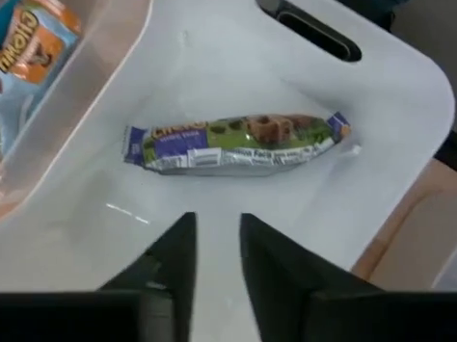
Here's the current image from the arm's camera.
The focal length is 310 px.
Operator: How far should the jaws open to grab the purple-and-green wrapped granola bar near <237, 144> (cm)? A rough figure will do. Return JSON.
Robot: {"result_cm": 4}
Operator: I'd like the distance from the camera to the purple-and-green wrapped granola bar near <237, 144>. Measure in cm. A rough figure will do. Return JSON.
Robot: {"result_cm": 18}
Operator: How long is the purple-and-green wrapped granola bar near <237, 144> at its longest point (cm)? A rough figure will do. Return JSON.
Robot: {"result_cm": 13}
